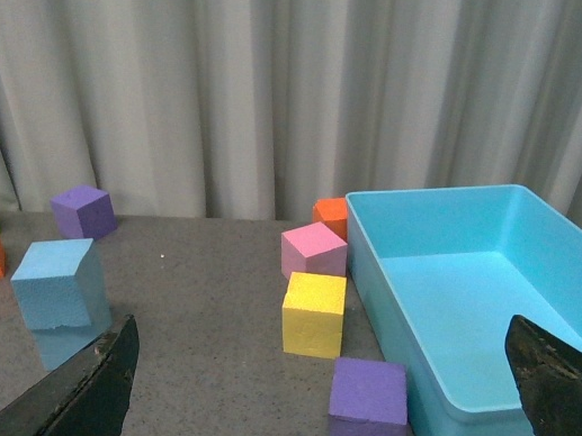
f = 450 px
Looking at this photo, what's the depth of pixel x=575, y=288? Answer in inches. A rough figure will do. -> Close to 19 in.
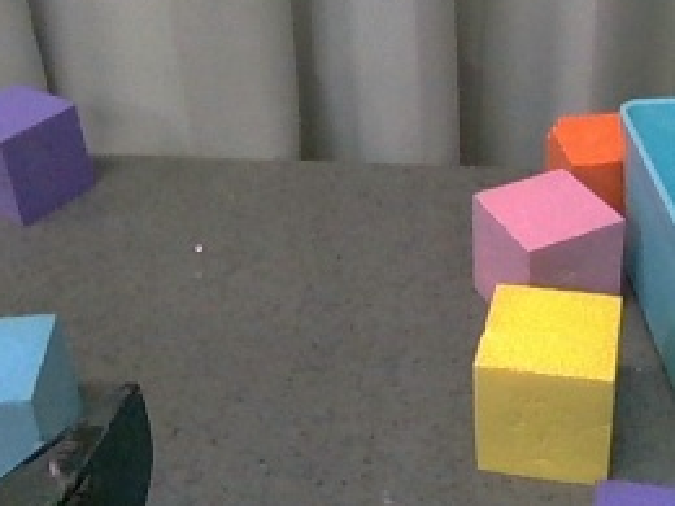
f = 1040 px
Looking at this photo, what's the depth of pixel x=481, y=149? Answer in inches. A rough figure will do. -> Close to 29 in.
